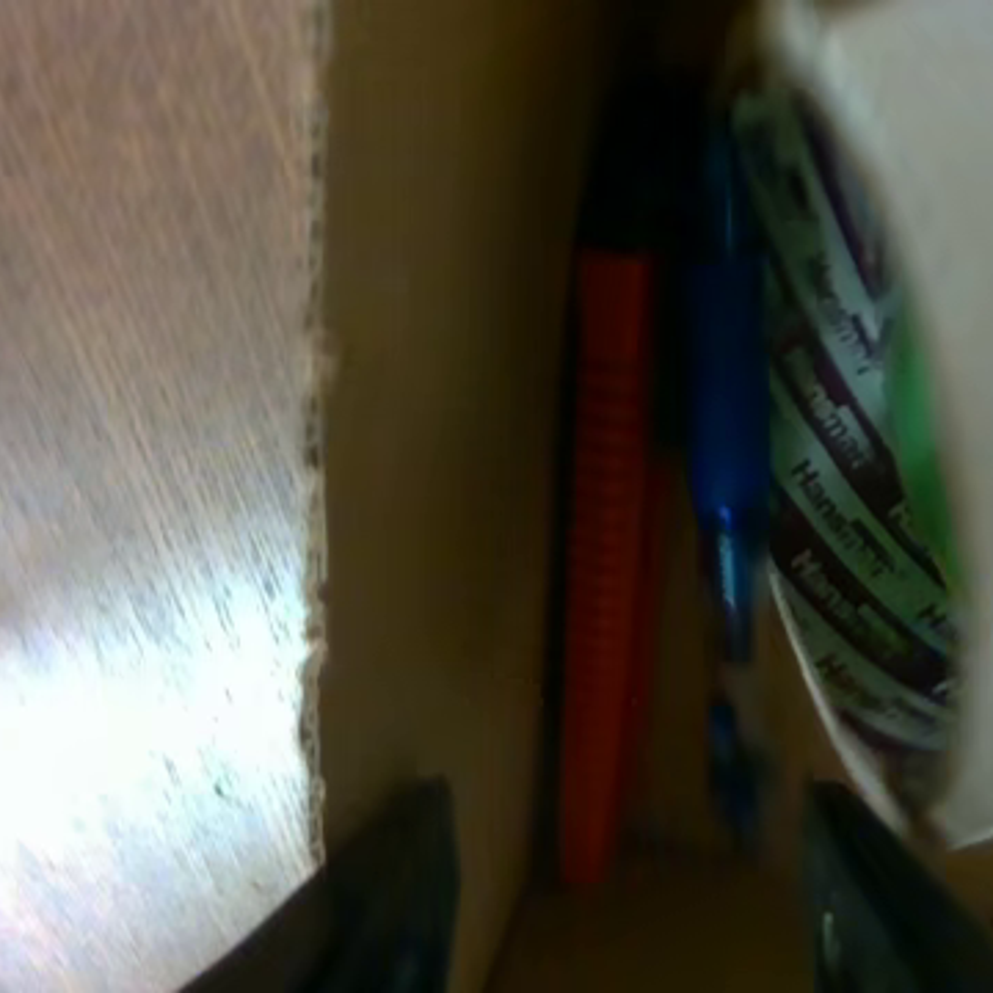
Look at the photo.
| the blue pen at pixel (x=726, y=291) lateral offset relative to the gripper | right by 1.4 centimeters |
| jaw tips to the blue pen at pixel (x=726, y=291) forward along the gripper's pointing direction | 6.3 centimeters |
